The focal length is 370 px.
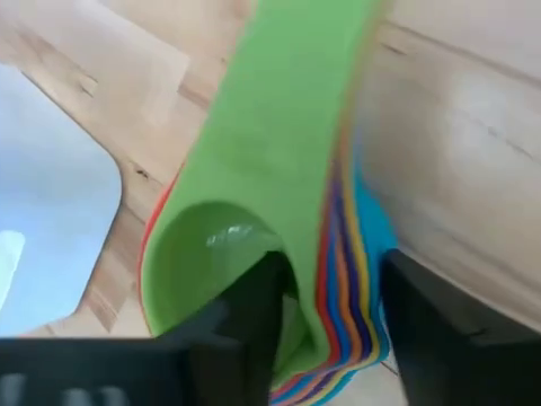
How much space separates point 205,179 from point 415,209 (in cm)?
6.9

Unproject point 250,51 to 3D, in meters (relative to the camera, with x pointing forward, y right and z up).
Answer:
(0.101, -0.005, 0.042)

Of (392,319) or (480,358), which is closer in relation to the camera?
(480,358)

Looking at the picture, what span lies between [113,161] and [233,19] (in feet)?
0.300

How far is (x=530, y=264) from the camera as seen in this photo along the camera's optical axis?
0.339ft

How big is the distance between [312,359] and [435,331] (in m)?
0.038

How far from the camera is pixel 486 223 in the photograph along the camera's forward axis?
109 millimetres

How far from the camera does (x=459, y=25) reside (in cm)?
11.0

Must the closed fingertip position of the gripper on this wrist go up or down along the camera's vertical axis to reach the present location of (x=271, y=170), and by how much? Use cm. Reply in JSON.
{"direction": "up", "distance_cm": 2.8}

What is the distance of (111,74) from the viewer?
0.189 m

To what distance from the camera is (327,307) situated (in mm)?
90

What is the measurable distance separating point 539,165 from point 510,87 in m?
0.025

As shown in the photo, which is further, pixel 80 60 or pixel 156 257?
pixel 80 60

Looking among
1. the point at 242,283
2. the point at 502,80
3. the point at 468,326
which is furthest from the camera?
the point at 502,80

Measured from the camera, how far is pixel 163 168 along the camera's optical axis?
0.572 feet

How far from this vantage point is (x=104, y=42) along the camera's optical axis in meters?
0.191

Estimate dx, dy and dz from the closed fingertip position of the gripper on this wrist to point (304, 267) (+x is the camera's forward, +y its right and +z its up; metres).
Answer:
(-0.015, -0.008, 0.002)

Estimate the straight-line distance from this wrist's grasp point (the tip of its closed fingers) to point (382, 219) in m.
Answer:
0.029

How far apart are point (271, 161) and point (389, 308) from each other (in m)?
0.048

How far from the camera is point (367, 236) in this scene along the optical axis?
10.9 cm

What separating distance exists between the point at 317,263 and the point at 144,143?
0.399 feet

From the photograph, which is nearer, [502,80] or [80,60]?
[502,80]

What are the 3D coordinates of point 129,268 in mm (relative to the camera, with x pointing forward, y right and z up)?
(187, -71, -33)

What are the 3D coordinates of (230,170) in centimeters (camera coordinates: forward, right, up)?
(10.1, -1.1, 0.9)

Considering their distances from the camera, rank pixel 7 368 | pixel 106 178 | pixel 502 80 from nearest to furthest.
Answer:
pixel 7 368 < pixel 502 80 < pixel 106 178

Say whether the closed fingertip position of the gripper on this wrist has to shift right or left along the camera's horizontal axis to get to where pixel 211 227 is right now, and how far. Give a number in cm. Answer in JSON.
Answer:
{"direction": "left", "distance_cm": 3.7}

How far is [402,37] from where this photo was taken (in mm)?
119
